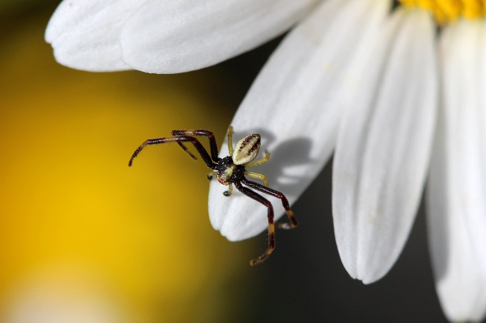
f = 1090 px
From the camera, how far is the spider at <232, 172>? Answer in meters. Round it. I'd say 0.07 m.
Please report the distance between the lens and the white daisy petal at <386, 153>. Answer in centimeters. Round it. 7 cm or so.
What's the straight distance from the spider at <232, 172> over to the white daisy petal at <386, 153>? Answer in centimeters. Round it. Around 1 cm, point to point.
